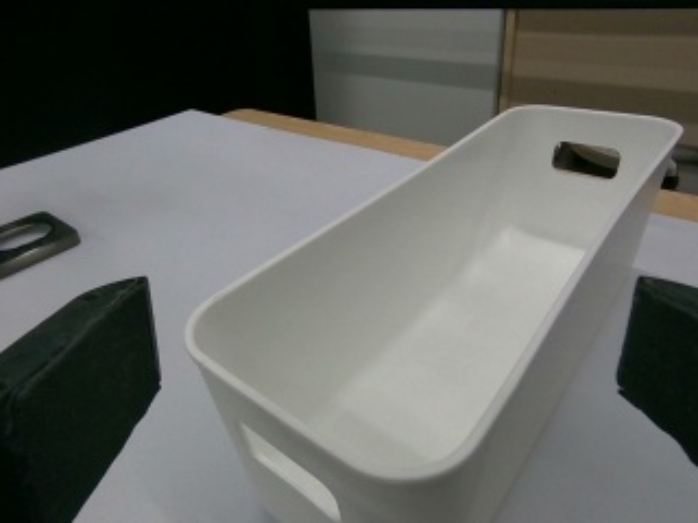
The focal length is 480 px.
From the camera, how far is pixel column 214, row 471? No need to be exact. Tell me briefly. 21 cm.
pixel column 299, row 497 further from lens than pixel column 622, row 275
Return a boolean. False
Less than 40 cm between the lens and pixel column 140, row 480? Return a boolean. True
